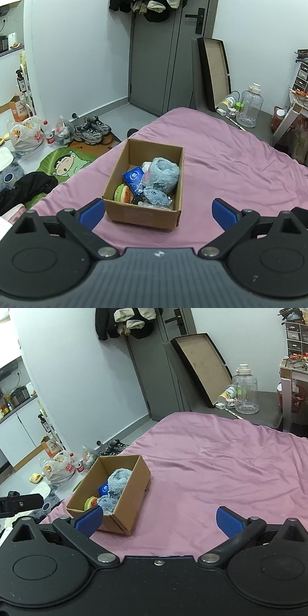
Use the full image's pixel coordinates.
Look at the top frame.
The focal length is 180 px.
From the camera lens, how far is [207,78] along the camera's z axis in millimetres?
831

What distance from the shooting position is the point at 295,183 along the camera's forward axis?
1.566ft

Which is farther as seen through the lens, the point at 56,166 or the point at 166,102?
the point at 166,102

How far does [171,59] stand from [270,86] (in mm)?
786

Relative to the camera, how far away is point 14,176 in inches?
37.11

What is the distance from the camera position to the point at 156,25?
3.872 ft

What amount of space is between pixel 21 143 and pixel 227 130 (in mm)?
1358

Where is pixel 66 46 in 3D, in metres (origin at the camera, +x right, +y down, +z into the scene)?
(-0.647, -0.791, 0.999)

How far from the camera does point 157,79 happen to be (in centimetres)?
146.9

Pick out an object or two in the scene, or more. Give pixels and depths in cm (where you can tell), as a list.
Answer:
- pink bedsheet (231, 170): 51.8 cm
- small grey-blue fish-like plush (157, 197): 35.9 cm
- cardboard box (123, 214): 34.4 cm
- water jug (249, 106)
- burger-shaped soft toy (124, 193): 38.2 cm
- fluffy blue plush (164, 174): 39.7 cm

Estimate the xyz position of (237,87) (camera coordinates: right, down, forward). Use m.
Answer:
(0.570, -0.462, 1.065)

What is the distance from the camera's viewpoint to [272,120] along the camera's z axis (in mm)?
868

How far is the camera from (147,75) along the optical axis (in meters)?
1.517

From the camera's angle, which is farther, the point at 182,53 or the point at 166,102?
the point at 166,102

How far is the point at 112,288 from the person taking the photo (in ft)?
0.134

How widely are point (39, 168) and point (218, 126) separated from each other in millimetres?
1140

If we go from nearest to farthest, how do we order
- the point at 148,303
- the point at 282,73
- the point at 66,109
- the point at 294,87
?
the point at 148,303 < the point at 294,87 < the point at 282,73 < the point at 66,109

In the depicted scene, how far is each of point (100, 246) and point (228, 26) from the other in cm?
129.2
